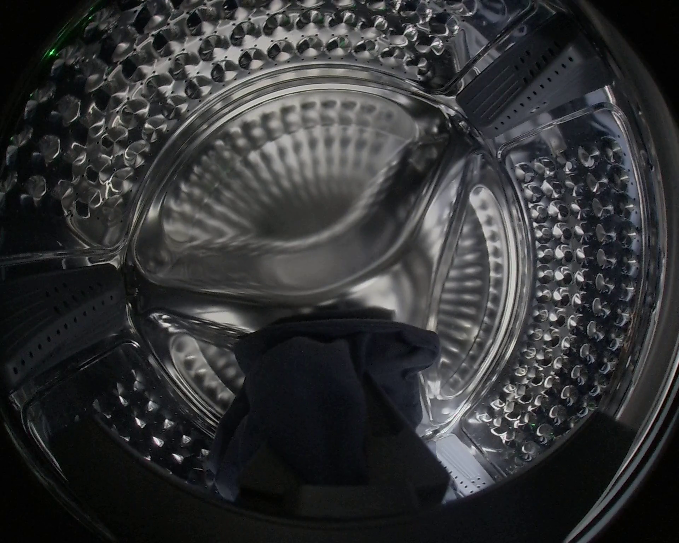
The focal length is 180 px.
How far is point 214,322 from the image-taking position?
14.2 centimetres

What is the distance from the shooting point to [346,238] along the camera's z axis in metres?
0.145

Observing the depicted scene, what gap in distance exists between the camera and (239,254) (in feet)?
0.490

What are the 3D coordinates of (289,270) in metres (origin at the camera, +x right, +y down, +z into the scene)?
(-0.040, 0.000, 0.144)

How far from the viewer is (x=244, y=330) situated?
0.144 metres

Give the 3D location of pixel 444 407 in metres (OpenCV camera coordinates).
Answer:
(0.150, 0.194, 0.201)

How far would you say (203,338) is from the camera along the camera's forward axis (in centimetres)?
14.8

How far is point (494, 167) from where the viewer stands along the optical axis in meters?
0.174

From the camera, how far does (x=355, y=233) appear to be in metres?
0.147

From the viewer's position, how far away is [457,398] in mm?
204

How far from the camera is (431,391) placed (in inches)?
7.78
